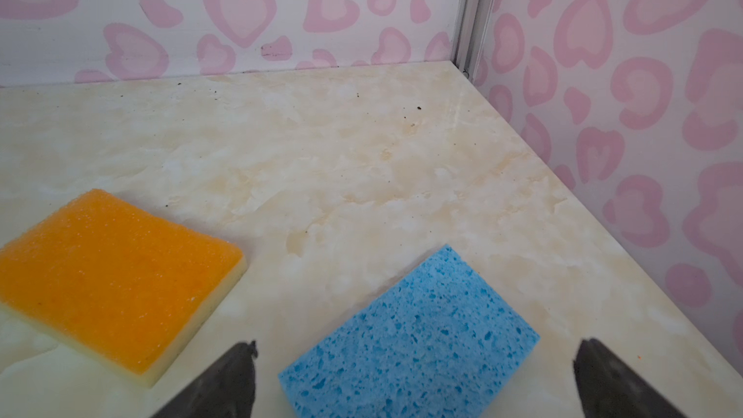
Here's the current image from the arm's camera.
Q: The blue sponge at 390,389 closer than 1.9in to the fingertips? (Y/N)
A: N.
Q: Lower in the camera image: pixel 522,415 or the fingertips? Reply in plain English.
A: Pixel 522,415 is lower in the camera image.
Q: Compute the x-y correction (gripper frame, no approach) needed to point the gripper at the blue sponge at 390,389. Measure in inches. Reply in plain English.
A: It's 0.4in to the left and 2.8in down.
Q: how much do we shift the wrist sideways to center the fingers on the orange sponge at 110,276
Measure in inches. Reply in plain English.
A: My estimate is 6.4in to the left.
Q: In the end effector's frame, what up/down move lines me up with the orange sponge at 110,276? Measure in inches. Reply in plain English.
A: You'd move 1.5in down.
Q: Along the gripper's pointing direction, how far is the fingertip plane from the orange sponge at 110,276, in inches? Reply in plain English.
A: Approximately 2.9in.
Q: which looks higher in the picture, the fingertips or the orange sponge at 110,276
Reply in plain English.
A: The orange sponge at 110,276 is higher in the picture.
